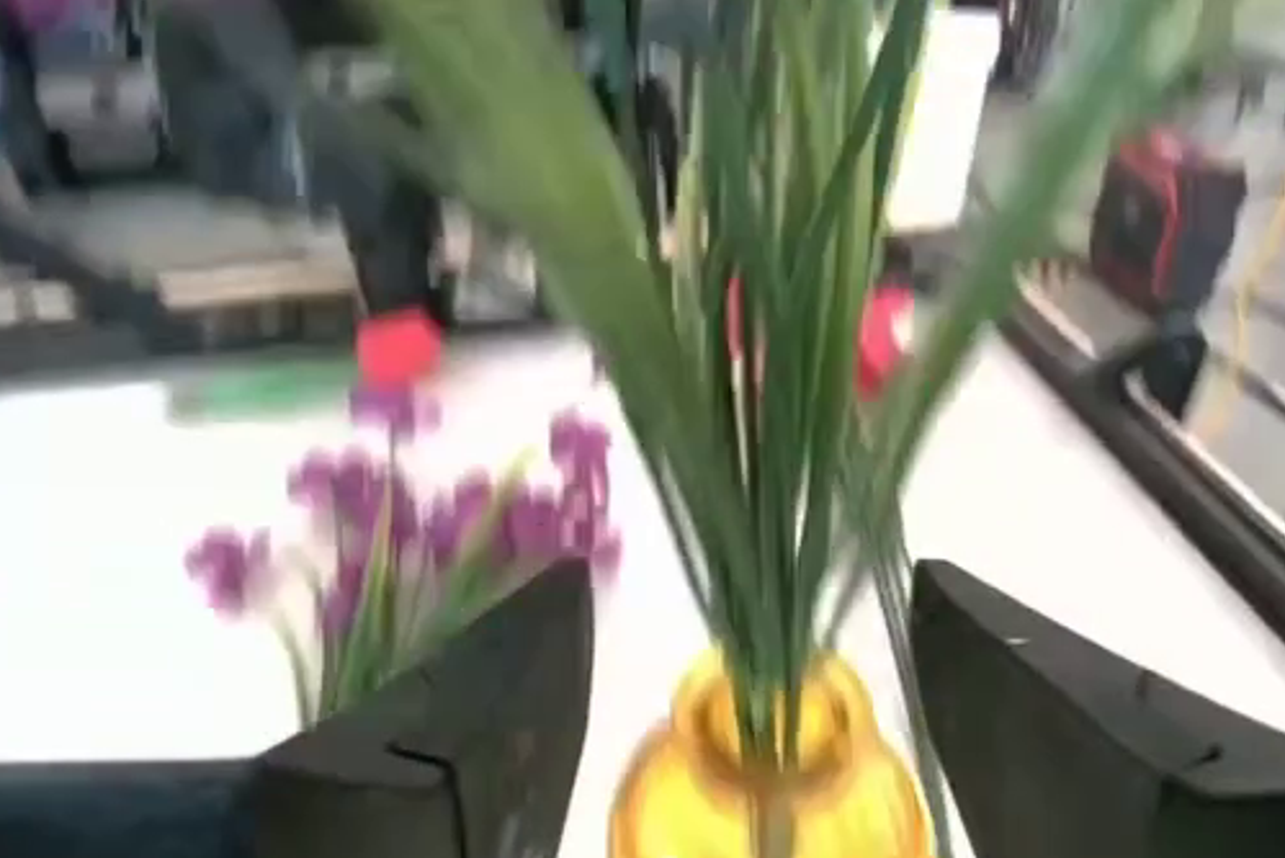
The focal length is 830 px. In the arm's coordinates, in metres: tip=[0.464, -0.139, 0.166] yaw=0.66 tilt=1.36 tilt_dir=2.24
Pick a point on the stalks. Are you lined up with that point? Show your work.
Stalks: at (750, 506)
Where the gripper would land if it went straight down: (749, 838)
Offset right in the picture ≈ 0.000 m
Offset up in the picture ≈ 0.010 m
Picture right, in the arm's axes = (cos(yaw), sin(yaw)) = (cos(0.66), sin(0.66)) = (0.790, 0.613)
Picture up, in the arm's axes = (-sin(yaw), cos(yaw)) = (-0.613, 0.790)
Move = offset right × picture right + offset up × picture up = 0.000 × (0.790, 0.613) + 0.010 × (-0.613, 0.790) = (-0.006, 0.008) m
New position = tip + move = (0.464, -0.139) + (-0.006, 0.008) = (0.458, -0.131) m
Distance to move = √((-0.006)² + 0.008²) = 0.010 m
Lined up (within 0.02 m)? 0.010 < 0.02, so yes
